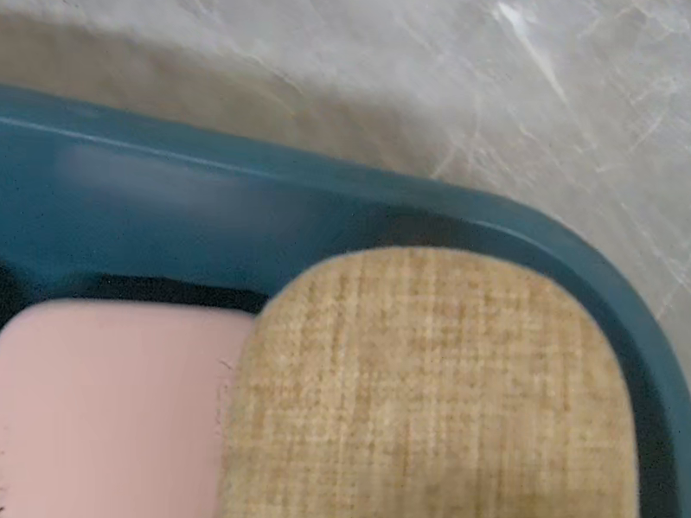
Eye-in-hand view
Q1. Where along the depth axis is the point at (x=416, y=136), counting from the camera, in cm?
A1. 21.3 cm

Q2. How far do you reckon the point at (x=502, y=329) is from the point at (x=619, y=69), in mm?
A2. 199 mm

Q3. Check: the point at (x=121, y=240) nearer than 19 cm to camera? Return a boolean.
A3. true

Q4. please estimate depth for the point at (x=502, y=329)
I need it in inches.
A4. 3.0 in

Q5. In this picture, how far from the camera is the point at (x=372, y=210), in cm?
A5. 12.2 cm

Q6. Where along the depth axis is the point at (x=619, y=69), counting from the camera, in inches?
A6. 9.4 in

